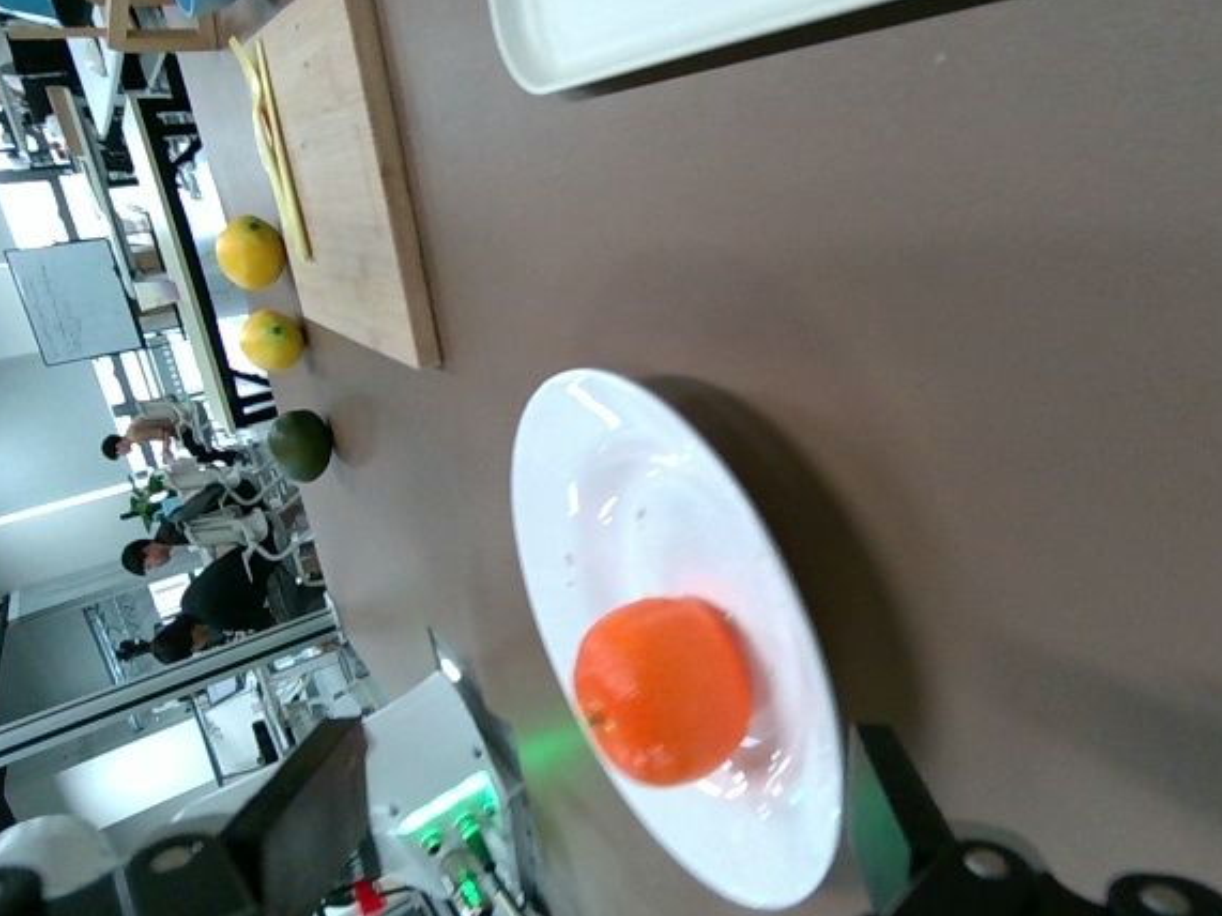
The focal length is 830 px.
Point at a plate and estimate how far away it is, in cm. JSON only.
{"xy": [628, 510], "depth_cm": 37.8}
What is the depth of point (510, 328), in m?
0.45
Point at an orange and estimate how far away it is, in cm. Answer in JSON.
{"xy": [660, 673], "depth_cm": 31.1}
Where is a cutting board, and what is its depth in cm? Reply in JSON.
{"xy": [360, 285], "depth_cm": 60.4}
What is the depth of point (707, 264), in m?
0.29
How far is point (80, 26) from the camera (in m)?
0.83
